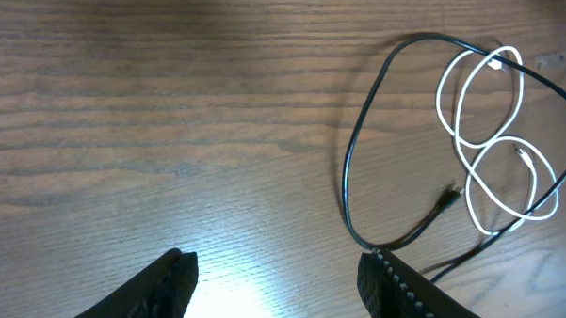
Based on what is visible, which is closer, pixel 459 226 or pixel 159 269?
pixel 159 269

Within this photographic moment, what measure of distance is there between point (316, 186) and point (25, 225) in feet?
0.656

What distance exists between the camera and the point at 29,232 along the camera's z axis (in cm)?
18.7

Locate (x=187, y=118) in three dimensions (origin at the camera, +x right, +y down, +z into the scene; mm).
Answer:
(-67, -29, 215)

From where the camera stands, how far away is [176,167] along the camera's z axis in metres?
0.215

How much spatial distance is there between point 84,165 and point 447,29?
1.069 feet

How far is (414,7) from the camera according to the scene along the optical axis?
275mm

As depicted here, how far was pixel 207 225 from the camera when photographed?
225 millimetres

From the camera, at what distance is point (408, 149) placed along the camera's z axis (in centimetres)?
28.3

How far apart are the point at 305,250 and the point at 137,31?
205mm

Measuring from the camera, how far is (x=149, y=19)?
0.202 m

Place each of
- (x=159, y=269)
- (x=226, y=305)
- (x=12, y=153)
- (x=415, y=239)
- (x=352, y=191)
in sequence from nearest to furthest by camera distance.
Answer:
(x=159, y=269) < (x=12, y=153) < (x=226, y=305) < (x=352, y=191) < (x=415, y=239)

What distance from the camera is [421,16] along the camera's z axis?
0.278 metres

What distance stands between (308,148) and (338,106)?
44mm

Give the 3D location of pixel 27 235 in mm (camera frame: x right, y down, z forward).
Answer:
(-159, 48, 187)

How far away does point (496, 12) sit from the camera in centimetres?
31.0

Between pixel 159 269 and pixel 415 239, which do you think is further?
pixel 415 239

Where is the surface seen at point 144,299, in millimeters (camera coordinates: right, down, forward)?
(-31, 31, 67)

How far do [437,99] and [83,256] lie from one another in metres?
0.316

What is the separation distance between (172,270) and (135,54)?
168mm

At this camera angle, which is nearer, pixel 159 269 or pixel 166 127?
pixel 159 269

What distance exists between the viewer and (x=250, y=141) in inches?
9.11

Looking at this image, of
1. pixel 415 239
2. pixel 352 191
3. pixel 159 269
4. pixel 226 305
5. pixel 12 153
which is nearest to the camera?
pixel 159 269
